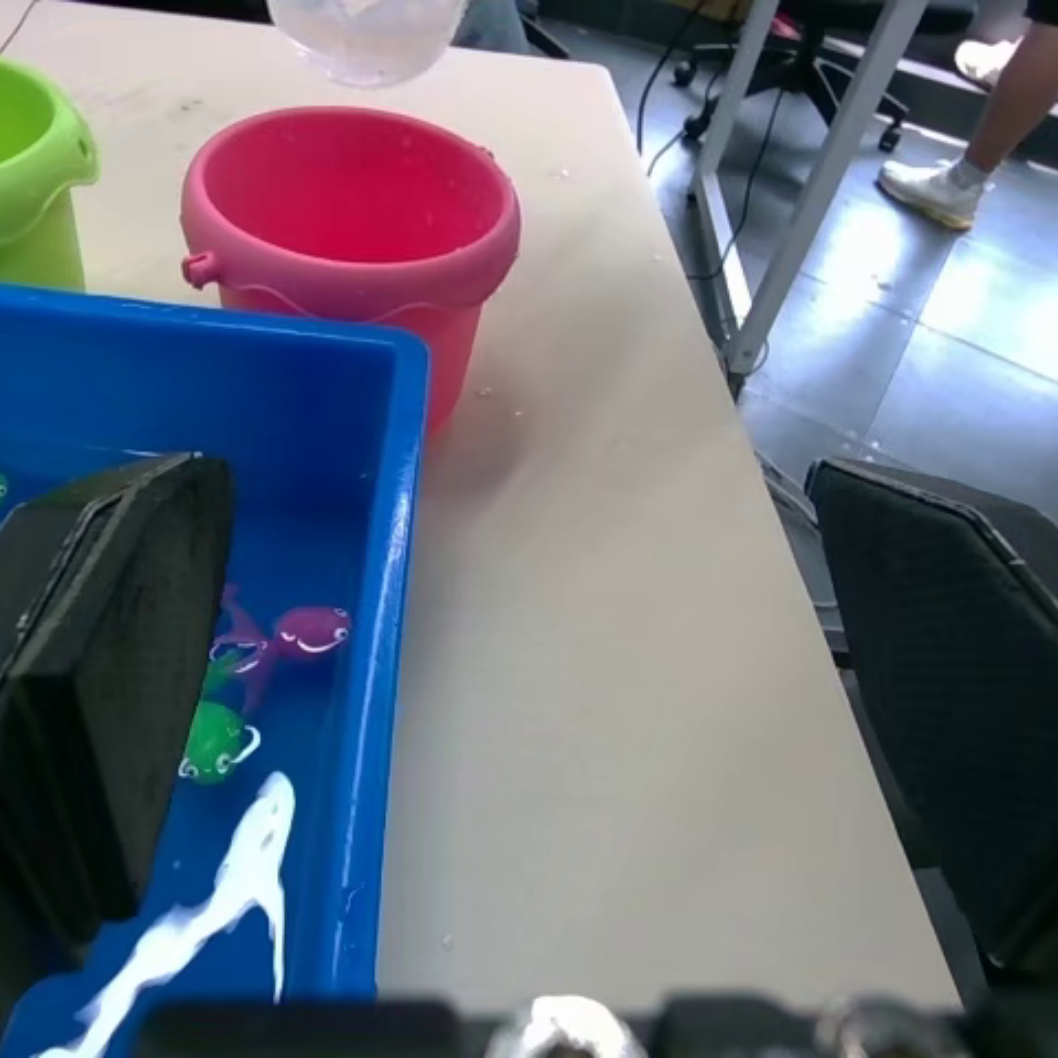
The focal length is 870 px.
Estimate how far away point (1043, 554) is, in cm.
6.8
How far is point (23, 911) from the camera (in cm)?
6.3
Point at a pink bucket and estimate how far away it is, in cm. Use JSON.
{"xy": [355, 214], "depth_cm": 34.7}
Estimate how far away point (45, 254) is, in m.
0.294
